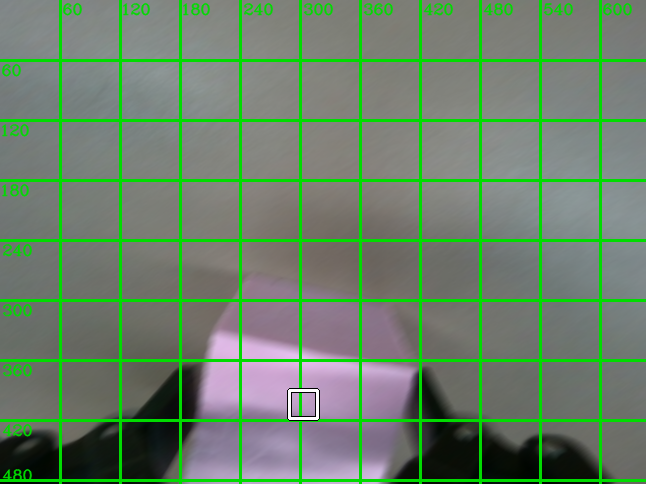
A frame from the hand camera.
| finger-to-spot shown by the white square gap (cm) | 4.9 |
